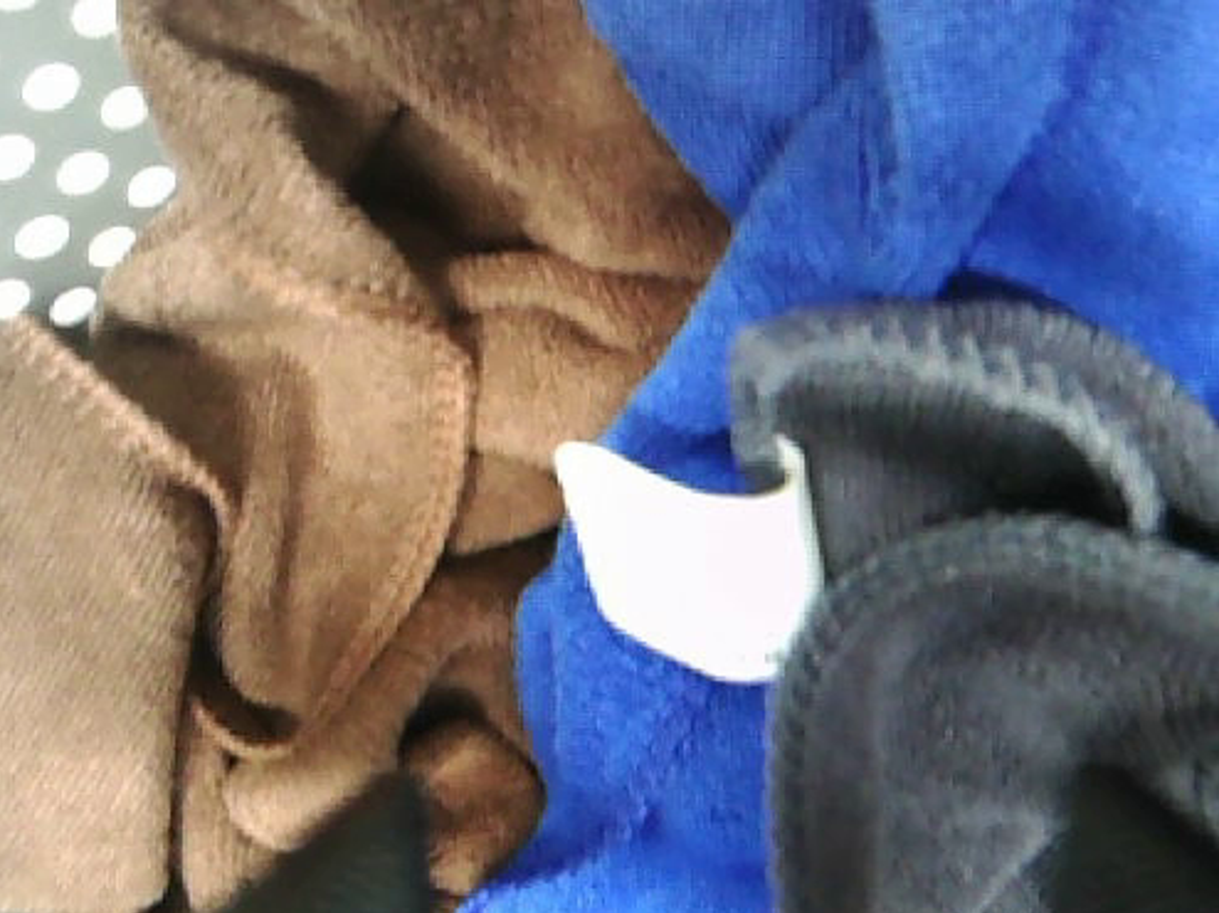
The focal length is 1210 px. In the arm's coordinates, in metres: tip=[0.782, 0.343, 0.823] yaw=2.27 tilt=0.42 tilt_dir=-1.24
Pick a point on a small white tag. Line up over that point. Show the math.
Small white tag: at (699, 556)
Going straight down, the gripper lands at: (743, 853)
Gap right in the image ≈ -0.006 m
Gap up in the image ≈ 0.029 m
Image right, in the arm's axes = (cos(yaw), sin(yaw)) = (cos(2.27), sin(2.27)) = (-0.644, 0.765)
Image up, in the arm's axes = (-sin(yaw), cos(yaw)) = (-0.765, -0.644)
Move = gap right × image right + gap up × image up = -0.006 × (-0.644, 0.765) + 0.029 × (-0.765, -0.644) = (-0.018, -0.023) m
Target = tip + move = (0.782, 0.343) + (-0.018, -0.023) = (0.764, 0.320) m
Length of the move = √((-0.018)² + (-0.023)²) = 0.029 m
Already lined up (within 0.02 m)? 0.029 ≥ 0.02, so no
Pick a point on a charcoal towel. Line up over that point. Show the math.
Charcoal towel: at (1141, 642)
Going straight down, the gripper lands at: (743, 853)
Gap right in the image ≈ 0.036 m
Gap up in the image ≈ 0.022 m
Image right, in the arm's axes = (cos(yaw), sin(yaw)) = (cos(2.27), sin(2.27)) = (-0.644, 0.765)
Image up, in the arm's axes = (-sin(yaw), cos(yaw)) = (-0.765, -0.644)
Move = gap right × image right + gap up × image up = 0.036 × (-0.644, 0.765) + 0.022 × (-0.765, -0.644) = (-0.040, 0.013) m
Target = tip + move = (0.782, 0.343) + (-0.040, 0.013) = (0.742, 0.356) m
Length of the move = √((-0.040)² + 0.013²) = 0.042 m
Already lined up (within 0.02 m)? 0.042 ≥ 0.02, so no
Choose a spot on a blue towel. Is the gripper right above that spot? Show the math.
Blue towel: at (1141, 201)
Going straight down, the gripper lands at: (743, 853)
Gap right in the image ≈ 0.032 m
Gap up in the image ≈ 0.063 m
Image right, in the arm's axes = (cos(yaw), sin(yaw)) = (cos(2.27), sin(2.27)) = (-0.644, 0.765)
Image up, in the arm's axes = (-sin(yaw), cos(yaw)) = (-0.765, -0.644)
Move = gap right × image right + gap up × image up = 0.032 × (-0.644, 0.765) + 0.063 × (-0.765, -0.644) = (-0.069, -0.016) m
Target = tip + move = (0.782, 0.343) + (-0.069, -0.016) = (0.713, 0.327) m
Length of the move = √((-0.069)² + (-0.016)²) = 0.071 m
Lined up (within 0.02 m)? 0.071 ≥ 0.02, so no
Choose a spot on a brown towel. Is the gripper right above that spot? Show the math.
Brown towel: at (280, 445)
Going straight down, the gripper lands at: (743, 853)
Gap right in the image ≈ -0.075 m
Gap up in the image ≈ 0.033 m
Image right, in the arm's axes = (cos(yaw), sin(yaw)) = (cos(2.27), sin(2.27)) = (-0.644, 0.765)
Image up, in the arm's axes = (-sin(yaw), cos(yaw)) = (-0.765, -0.644)
Move = gap right × image right + gap up × image up = -0.075 × (-0.644, 0.765) + 0.033 × (-0.765, -0.644) = (0.023, -0.079) m
Target = tip + move = (0.782, 0.343) + (0.023, -0.079) = (0.805, 0.264) m
Length of the move = √(0.023² + (-0.079)²) = 0.082 m
Lined up (within 0.02 m)? 0.082 ≥ 0.02, so no
